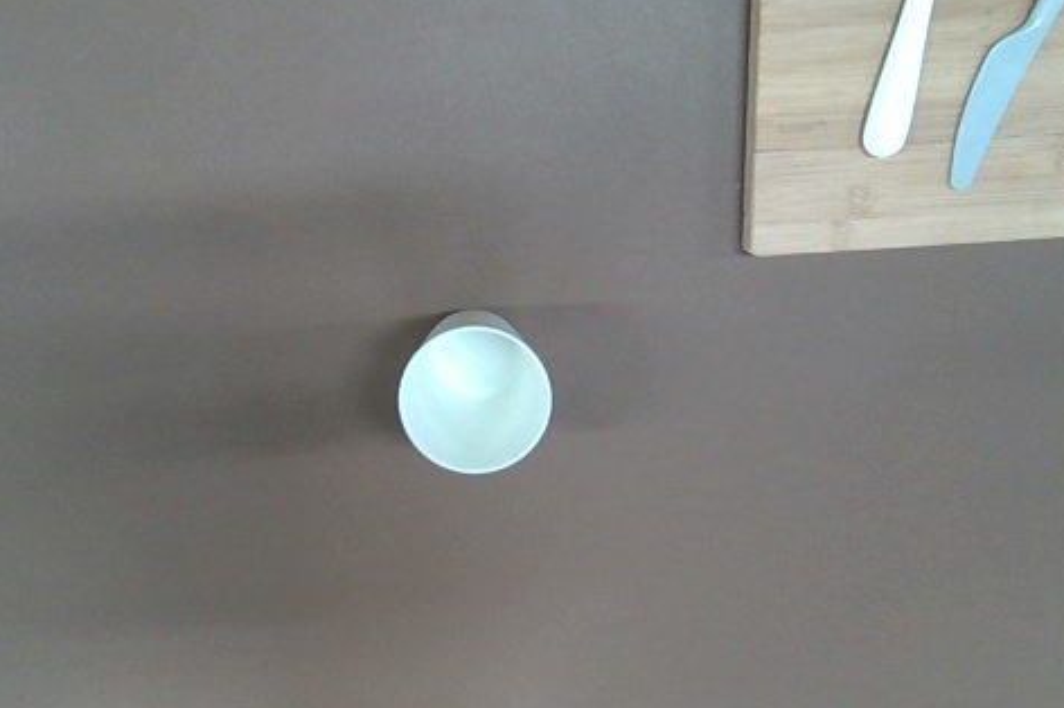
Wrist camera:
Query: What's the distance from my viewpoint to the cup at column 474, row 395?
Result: Maybe 48.2 centimetres.
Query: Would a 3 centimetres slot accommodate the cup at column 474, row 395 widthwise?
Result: No
